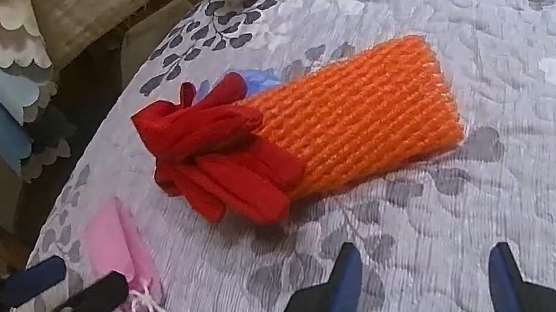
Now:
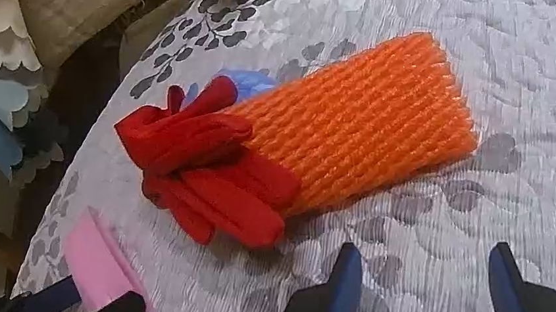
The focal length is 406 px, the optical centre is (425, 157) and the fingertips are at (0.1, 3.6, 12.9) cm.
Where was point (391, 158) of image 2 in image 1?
[386, 147]
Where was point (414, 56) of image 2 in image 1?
[407, 56]
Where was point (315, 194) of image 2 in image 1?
[317, 179]
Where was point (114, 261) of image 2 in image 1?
[126, 245]
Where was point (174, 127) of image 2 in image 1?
[188, 118]
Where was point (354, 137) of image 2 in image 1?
[353, 128]
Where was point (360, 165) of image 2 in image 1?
[357, 153]
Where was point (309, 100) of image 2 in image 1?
[313, 95]
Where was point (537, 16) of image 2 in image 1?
[523, 20]
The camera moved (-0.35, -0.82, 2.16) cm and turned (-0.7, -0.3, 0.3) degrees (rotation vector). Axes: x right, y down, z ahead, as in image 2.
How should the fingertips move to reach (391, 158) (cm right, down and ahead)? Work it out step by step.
In image 1: (386, 147)
Lens distortion: small
Corrected for the turn = (386, 147) rotated by (0.7, 0.3, -0.3) degrees = (388, 142)
Shift in y = 142 - 158 = -16 px
Pixels from centre = 142 - 157 = -15 px
Depth = (focal length * move down - pixels from centre * move ahead) / shift = (406 * (-0.82) - (-15) * 2.16) / (-16) = (-332.92 - (-32.4)) / (-16) = -300.52 / (-16) = 18.8 cm
Right of the camera = (x - centre x) * depth / focal length = (391 - 425) * 18.8 / 406 = -1.6 cm
Down from the camera = (y - centre y) * depth / focal length = (158 - 157) * 18.8 / 406 = 0.0 cm
From the fingertips = (right, down, depth) - fingertips = (-1.6, 0.0, 18.8) - (0.1, 3.6, 12.9) = (-1.7, -3.6, 5.9) cm
Between the fingers? no
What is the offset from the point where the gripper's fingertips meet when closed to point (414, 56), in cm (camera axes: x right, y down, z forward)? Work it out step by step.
In image 1: (407, 56)
Lens distortion: small
Corrected for the turn = (407, 56) rotated by (0.7, 0.3, -0.3) degrees = (409, 51)
Shift in x = 409 - 414 = -5 px, too small to triangulate
Depth by eye ≈ 19.7 cm
Right of the camera = (x - centre x) * depth / focal length = (414 - 425) * 19.7 / 406 = -0.5 cm
Down from the camera = (y - centre y) * depth / focal length = (56 - 157) * 19.7 / 406 = -4.9 cm
From the fingertips = (right, down, depth) - fingertips = (-0.5, -4.9, 19.7) - (0.1, 3.6, 12.9) = (-0.6, -8.5, 6.8) cm
Between the fingers? no
